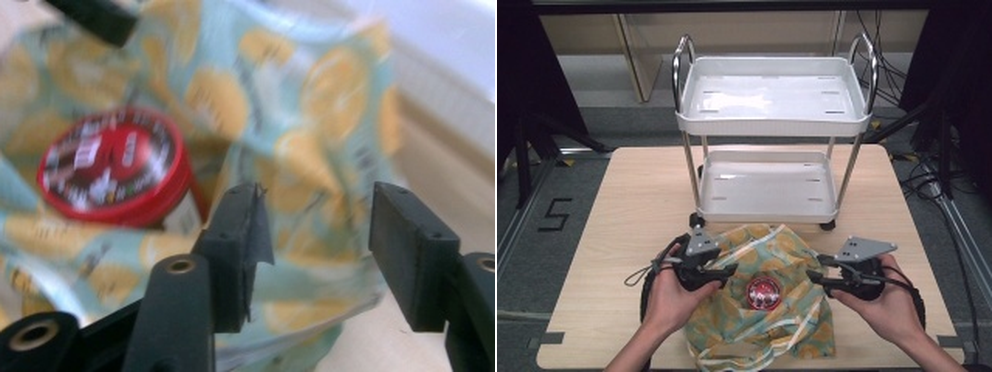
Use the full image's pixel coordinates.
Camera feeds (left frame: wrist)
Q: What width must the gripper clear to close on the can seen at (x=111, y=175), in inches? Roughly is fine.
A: Roughly 3 inches.
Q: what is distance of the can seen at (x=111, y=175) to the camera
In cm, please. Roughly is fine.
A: Roughly 14 centimetres.
